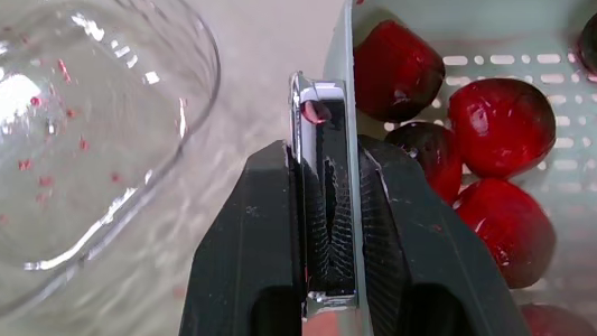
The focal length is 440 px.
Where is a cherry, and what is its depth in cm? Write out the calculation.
Position in the image: (521, 257)
Edges: (478, 181), (543, 272)
Apparent size = √((543 − 478)² + (272 − 181)²) = 112 px
Real size ≈ 3.1 cm
Depth = focal length × real size / apparent size = 440 × 3.1 / 112 = 12.2 cm
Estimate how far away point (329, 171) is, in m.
0.079
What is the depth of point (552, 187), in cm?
14.9
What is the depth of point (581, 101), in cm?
15.7
